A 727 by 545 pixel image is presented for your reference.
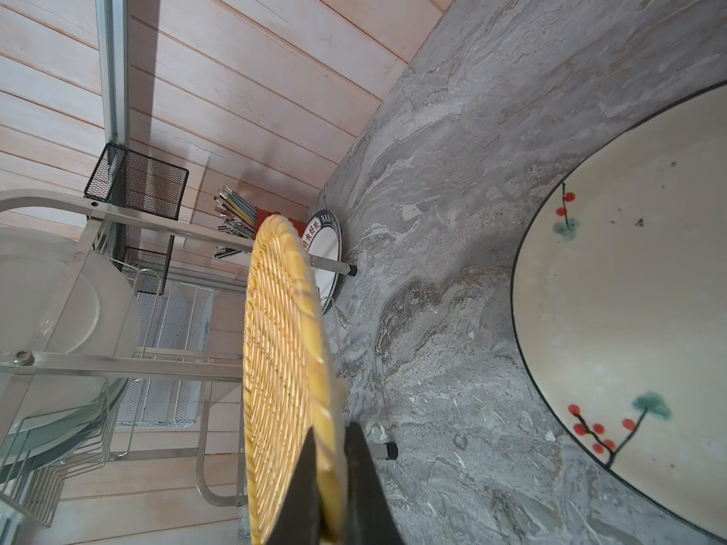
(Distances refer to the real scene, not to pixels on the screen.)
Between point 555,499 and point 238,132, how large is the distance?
61.7cm

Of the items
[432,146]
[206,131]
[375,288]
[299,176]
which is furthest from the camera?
[299,176]

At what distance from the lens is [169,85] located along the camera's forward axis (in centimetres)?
45.8

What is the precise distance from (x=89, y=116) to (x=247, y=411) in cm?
59.8

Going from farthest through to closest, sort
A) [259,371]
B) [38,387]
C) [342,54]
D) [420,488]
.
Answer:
[342,54]
[420,488]
[38,387]
[259,371]

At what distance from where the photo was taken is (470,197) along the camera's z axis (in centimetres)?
31.3

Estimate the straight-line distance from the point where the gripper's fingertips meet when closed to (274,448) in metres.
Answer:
0.08

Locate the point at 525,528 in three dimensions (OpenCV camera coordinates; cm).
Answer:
(10.9, 16.3, 22.4)

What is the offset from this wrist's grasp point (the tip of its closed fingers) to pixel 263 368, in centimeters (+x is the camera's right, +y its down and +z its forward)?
(-4.7, 0.3, 7.7)

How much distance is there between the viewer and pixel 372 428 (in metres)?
0.37

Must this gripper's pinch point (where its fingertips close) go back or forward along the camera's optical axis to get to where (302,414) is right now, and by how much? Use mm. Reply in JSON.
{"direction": "forward", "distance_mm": 31}

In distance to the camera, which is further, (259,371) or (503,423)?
(503,423)

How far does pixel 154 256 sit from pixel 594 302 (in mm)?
881

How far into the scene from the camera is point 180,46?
1.367 ft

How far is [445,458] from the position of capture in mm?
282

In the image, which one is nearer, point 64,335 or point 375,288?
point 64,335

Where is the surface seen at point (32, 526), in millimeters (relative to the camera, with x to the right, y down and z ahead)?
(-661, 478, 548)

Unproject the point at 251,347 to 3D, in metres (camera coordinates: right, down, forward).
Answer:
(-0.074, 0.046, 0.191)

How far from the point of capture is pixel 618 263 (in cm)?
20.5

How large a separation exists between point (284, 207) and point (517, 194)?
55.3 centimetres

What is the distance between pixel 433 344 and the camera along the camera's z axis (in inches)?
12.51

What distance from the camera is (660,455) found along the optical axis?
0.17 m

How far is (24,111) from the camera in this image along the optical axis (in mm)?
456

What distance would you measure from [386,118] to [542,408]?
405mm

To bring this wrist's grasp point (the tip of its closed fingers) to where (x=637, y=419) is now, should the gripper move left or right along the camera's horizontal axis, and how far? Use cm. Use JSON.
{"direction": "right", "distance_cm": 15.8}

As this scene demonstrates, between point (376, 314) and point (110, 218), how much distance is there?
12.61 inches

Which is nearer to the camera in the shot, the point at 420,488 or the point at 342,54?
the point at 420,488
